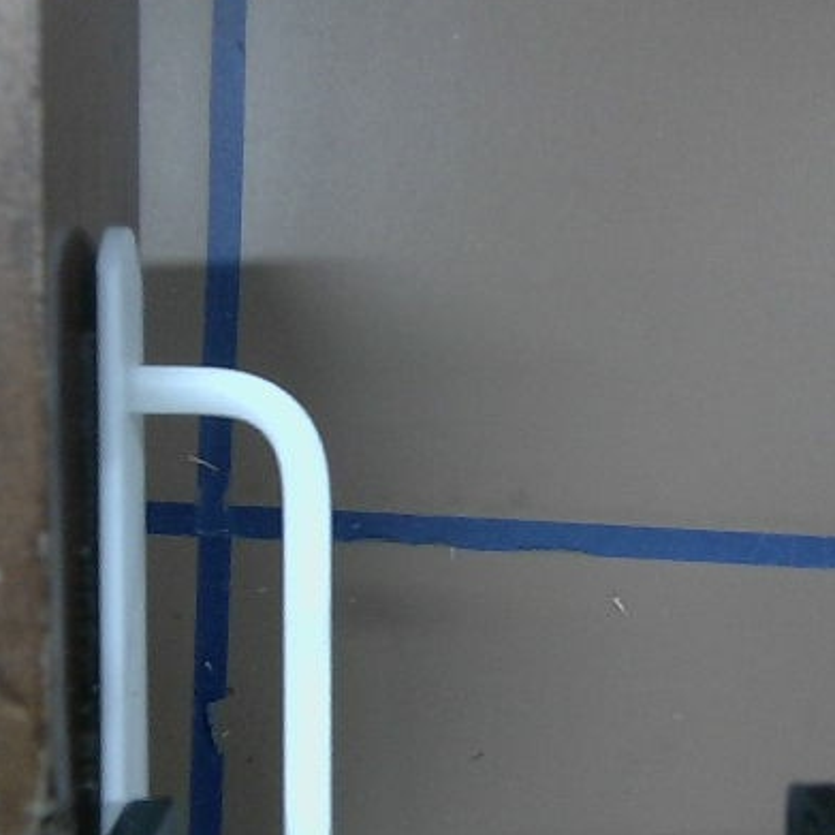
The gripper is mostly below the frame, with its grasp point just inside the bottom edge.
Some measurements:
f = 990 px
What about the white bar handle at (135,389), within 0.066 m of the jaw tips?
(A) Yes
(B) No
(B) No
